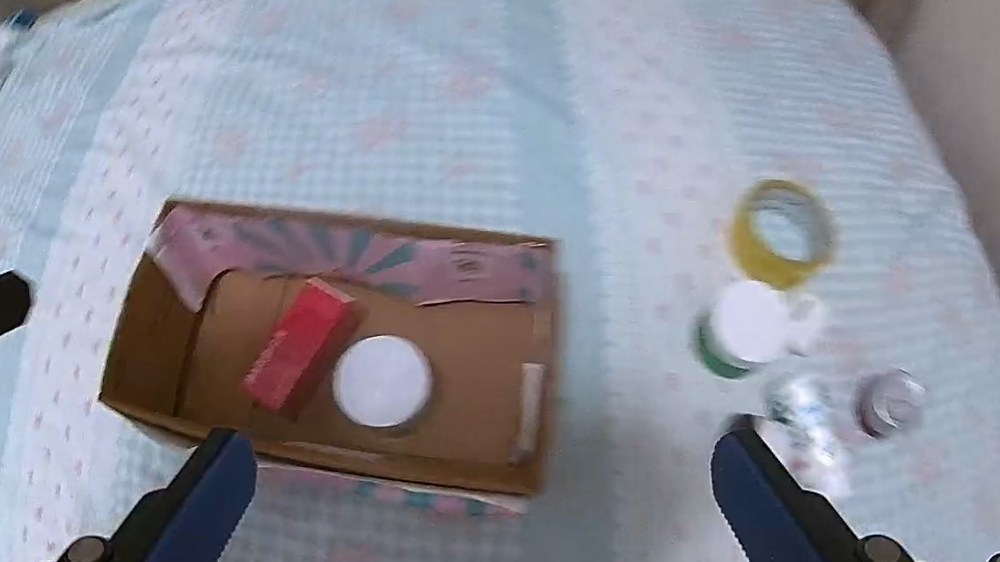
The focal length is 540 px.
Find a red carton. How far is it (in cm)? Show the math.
Location: (305, 339)
Opposite edges: (272, 329), (328, 365)
Span in the image = √((328 − 272)² + (365 − 329)²) = 67 px
Physical span ≈ 4.9 cm
Depth = focal length × physical span / span in the image = 540 × 4.9 / 67 = 39.5 cm
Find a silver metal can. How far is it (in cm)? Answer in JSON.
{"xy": [892, 399], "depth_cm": 33.5}
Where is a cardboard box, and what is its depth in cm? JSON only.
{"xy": [173, 371], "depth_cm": 38.1}
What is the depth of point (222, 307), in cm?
42.4
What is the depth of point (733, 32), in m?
0.559
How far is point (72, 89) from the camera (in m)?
0.571
